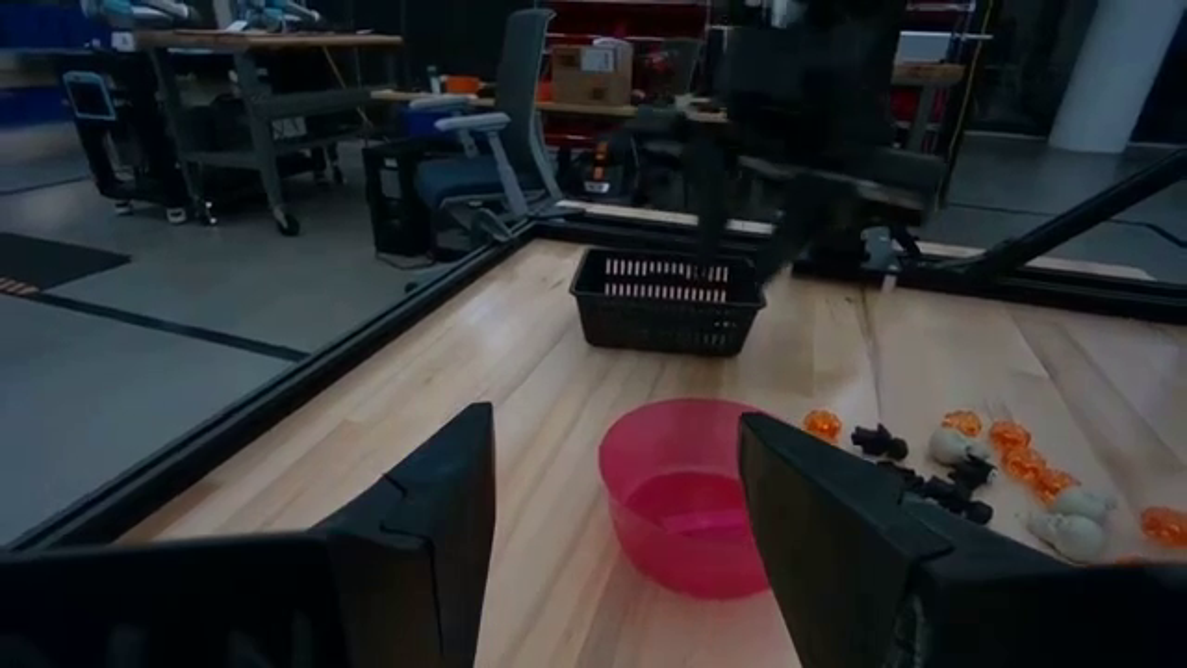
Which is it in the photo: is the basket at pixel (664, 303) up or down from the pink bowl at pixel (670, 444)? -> Up
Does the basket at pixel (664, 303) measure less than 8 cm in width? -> No
